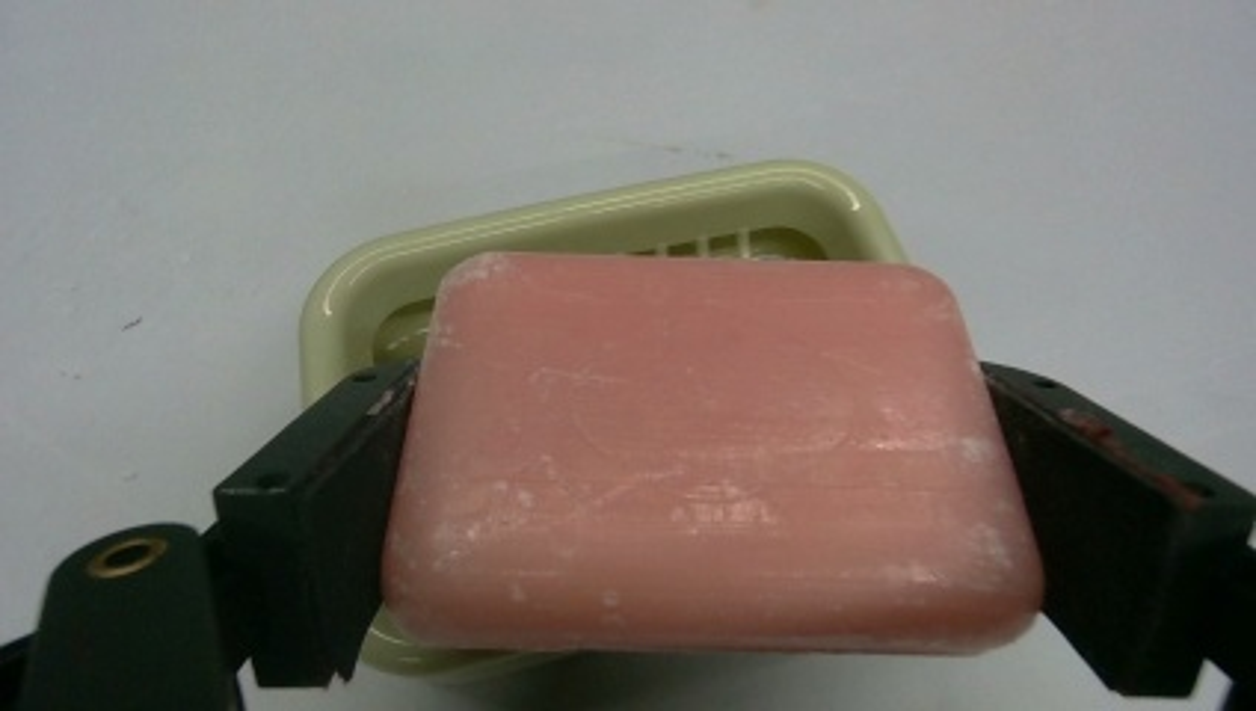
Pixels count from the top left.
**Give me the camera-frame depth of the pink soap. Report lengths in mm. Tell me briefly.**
Estimated at 72 mm.

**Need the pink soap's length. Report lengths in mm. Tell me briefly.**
Somewhere around 71 mm.

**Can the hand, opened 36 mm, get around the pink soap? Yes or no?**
No

